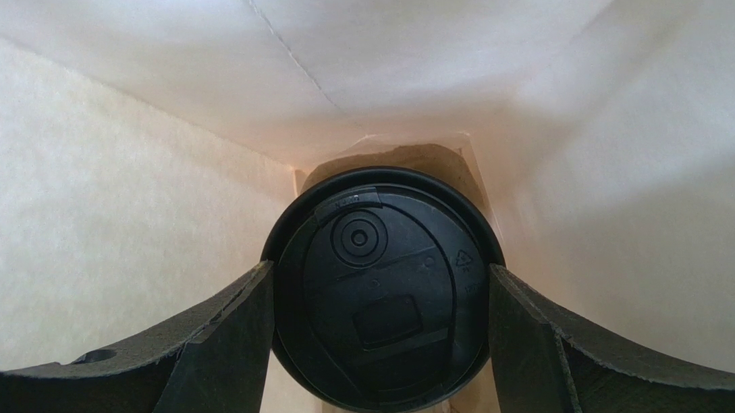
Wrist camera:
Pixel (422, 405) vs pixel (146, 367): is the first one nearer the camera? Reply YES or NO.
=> NO
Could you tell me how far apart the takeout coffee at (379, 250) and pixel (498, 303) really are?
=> 4 cm
